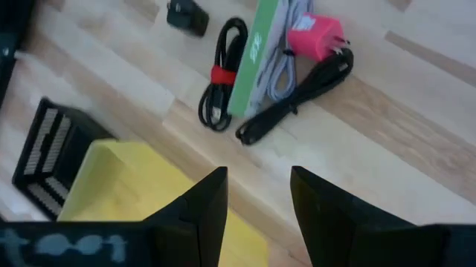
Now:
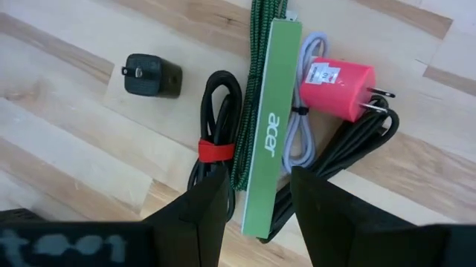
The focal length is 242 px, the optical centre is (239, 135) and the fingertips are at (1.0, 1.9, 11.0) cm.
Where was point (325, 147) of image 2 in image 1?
[301, 81]
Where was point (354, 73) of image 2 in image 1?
[324, 23]
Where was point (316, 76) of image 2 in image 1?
[300, 25]
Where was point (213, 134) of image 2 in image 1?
[223, 61]
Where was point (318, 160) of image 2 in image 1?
[294, 91]
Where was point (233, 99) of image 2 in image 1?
[241, 39]
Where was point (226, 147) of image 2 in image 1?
[230, 74]
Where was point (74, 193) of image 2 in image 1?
[117, 102]
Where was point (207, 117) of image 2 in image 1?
[221, 49]
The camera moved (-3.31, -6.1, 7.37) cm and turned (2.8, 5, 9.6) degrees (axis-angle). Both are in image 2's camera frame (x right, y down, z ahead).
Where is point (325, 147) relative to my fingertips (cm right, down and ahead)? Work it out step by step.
Same point in image 1: (301, 81)
Lens distortion: small
With the camera's turn undone = (301, 81) rotated by (-2.8, -5, -9.6) degrees = (270, 86)
Parallax in y = 86 - 147 = -61 px
Pixels from centre = 86 - 135 = -49 px
Depth = (focal length × move down - pixels from centre × move ahead) / parallax = (242 × (-6.1) - (-49) × 7.37) / (-61) = (-1476.2 - (-361.13)) / (-61) = -1115.07 / (-61) = 18.3 cm
Right of the camera = (x - centre x) × depth / focal length = (325 - 239) × 18.3 / 242 = 6.5 cm
Down from the camera = (y - centre y) × depth / focal length = (147 - 135) × 18.3 / 242 = 0.9 cm
From the fingertips = (right, down, depth) - fingertips = (6.5, 0.9, 18.3) - (1.0, 1.9, 11.0) = (5.5, -1.0, 7.3) cm
Between the fingers? no
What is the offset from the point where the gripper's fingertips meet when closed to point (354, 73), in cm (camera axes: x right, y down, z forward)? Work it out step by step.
Same point in image 1: (324, 23)
Lens distortion: small
With the camera's turn undone = (324, 23) rotated by (-2.8, -5, -9.6) degrees = (282, 29)
Parallax in x = 282 - 354 = -72 px
Pixels from centre = 282 - 239 = 43 px
Depth = (focal length × move right - pixels from centre × move ahead) / parallax = (242 × (-3.31) - 43 × 7.37) / (-72) = (-801.02 - 316.91) / (-72) = -1117.93 / (-72) = 15.5 cm
Right of the camera = (x - centre x) × depth / focal length = (354 - 239) × 15.5 / 242 = 7.4 cm
Down from the camera = (y - centre y) × depth / focal length = (73 - 135) × 15.5 / 242 = -4.0 cm
From the fingertips = (right, down, depth) - fingertips = (7.4, -4.0, 15.5) - (1.0, 1.9, 11.0) = (6.4, -5.9, 4.5) cm
Between the fingers? no
